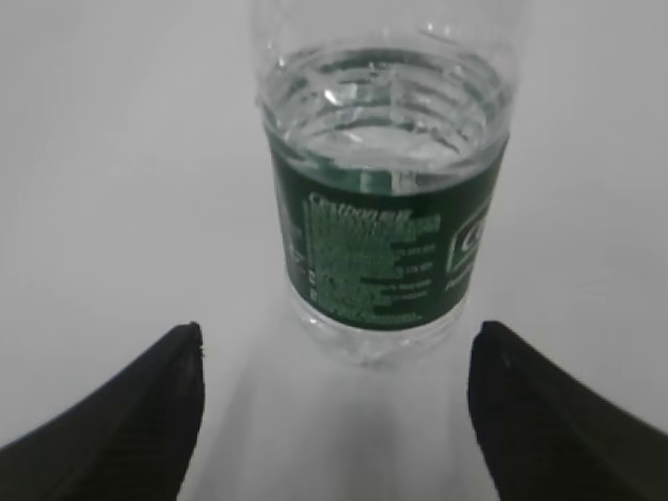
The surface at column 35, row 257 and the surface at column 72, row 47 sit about 0.17 meters from each other.
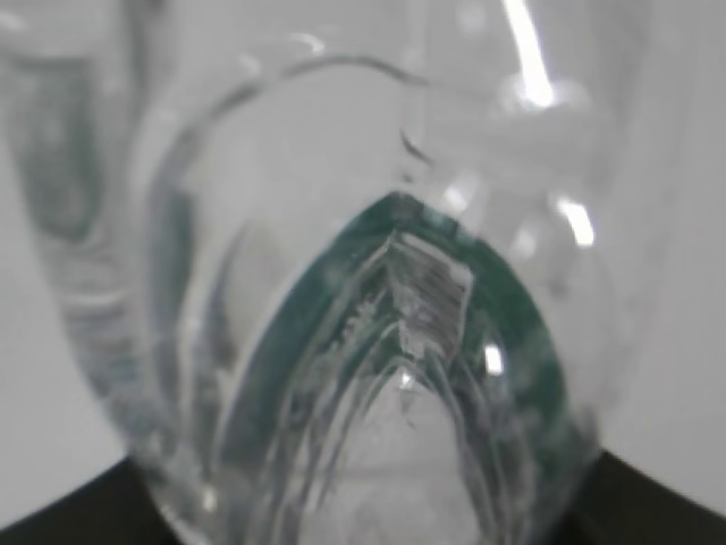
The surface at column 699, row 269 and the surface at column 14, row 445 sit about 0.36 meters from each other.
